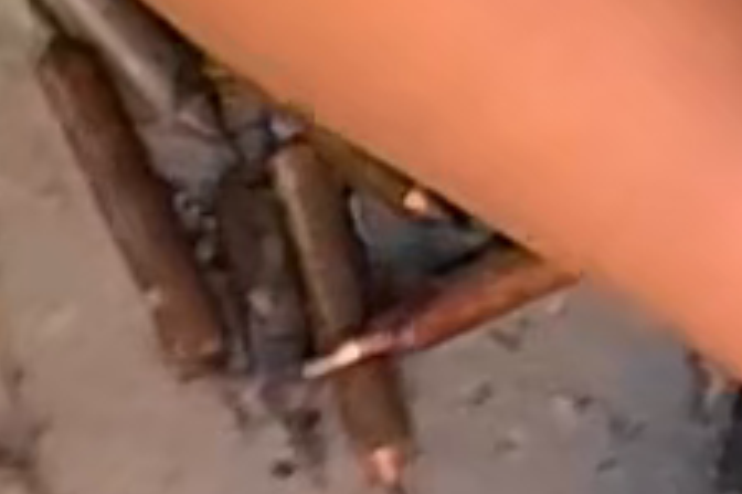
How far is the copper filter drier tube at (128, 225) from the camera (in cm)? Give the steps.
Edges: (56, 33), (214, 377)
True size ≈ 11.0 cm
Size in pixels = √((214 − 56)² + (377 − 33)²) = 379 px
Focal length ≈ 2090 px
Distance from the camera = focal length × true size / size in pixels = 2090 × 11.0 / 379 = 60.7 cm
